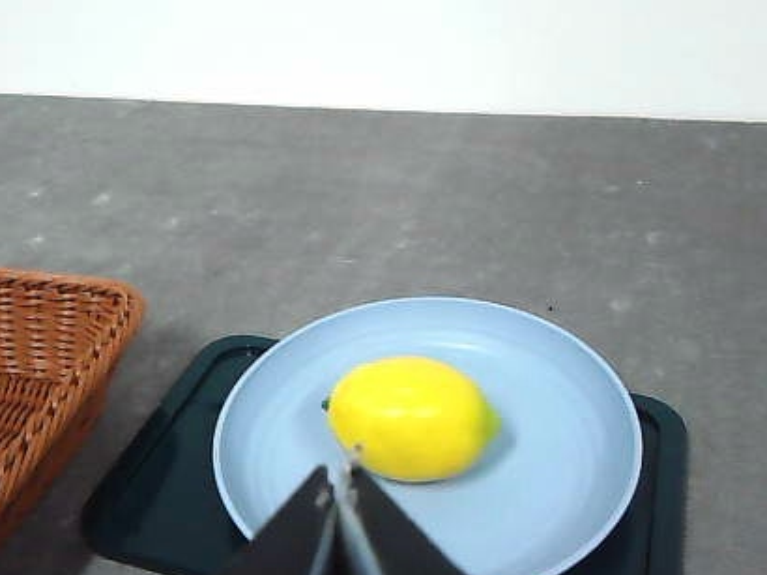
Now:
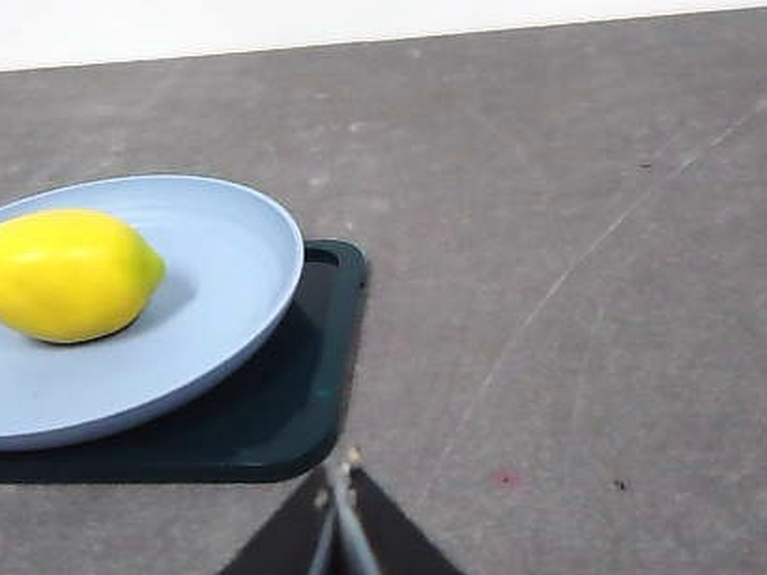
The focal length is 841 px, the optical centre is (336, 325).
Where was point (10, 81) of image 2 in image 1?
[293, 120]
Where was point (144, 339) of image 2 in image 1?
[472, 491]
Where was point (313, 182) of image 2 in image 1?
[614, 306]
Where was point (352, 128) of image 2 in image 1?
[650, 238]
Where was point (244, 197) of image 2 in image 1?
[568, 346]
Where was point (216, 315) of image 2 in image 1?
[540, 474]
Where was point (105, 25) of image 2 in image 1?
[390, 74]
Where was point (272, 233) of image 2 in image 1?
[599, 395]
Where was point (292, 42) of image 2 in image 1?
[575, 109]
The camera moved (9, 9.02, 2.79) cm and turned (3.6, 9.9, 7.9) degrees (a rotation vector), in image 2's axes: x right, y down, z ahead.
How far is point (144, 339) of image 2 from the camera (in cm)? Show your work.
Same point in image 1: (472, 491)
Lens distortion: small
Without the rotation = (472, 491) rotated by (-3.6, -9.9, -7.9) degrees = (352, 533)
Disparity in x = 352 - 144 = 208 px
Pixels from centre = 352 - 336 = 16 px
Depth = (focal length · move right - pixels from centre · move ahead) / disparity = (841 · 9 - 16 · 2.79) / 208 = (7569 - 44.64) / 208 = 7524.36 / 208 = 36.2 cm
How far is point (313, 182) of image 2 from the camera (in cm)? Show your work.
Same point in image 1: (614, 306)
Lens distortion: small
Without the rotation = (614, 306) rotated by (-3.6, -9.9, -7.9) degrees = (459, 332)
Disparity in y = 332 - 182 = 150 px
Pixels from centre = 332 - 325 = 7 px
Depth = (focal length · move down - pixels from centre · move ahead) / disparity = (841 · 9.02 - 7 · 2.79) / 150 = (7585.82 - 19.53) / 150 = 7566.29 / 150 = 50.4 cm
